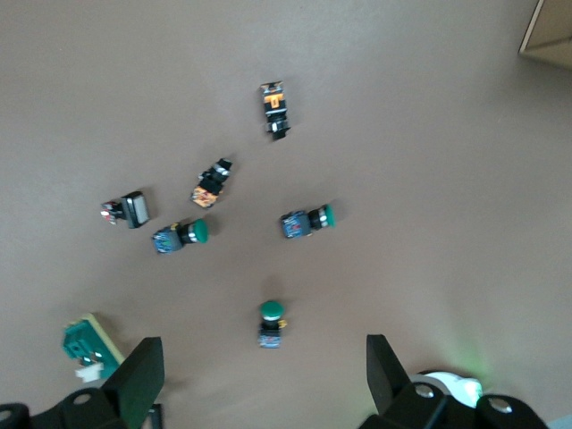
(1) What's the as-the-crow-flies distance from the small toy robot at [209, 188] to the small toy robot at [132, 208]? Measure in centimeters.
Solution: 11.7 centimeters.
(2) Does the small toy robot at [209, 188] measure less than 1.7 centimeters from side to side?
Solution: No.
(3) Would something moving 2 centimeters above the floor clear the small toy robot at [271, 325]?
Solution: No.
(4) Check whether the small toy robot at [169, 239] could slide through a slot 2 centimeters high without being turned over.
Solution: No.
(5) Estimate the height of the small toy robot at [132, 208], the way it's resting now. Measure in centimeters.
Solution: 3.3 centimeters.
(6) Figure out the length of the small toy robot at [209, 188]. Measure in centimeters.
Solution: 7.7 centimeters.
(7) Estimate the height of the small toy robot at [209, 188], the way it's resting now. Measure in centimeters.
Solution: 2.9 centimeters.
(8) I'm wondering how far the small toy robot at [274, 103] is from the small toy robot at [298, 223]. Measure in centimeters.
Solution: 17.8 centimeters.
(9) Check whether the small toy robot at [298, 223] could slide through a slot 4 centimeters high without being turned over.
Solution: Yes.
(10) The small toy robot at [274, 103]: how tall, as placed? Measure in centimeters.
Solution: 3.5 centimeters.
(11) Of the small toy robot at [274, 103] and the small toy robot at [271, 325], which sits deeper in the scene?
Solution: The small toy robot at [271, 325].
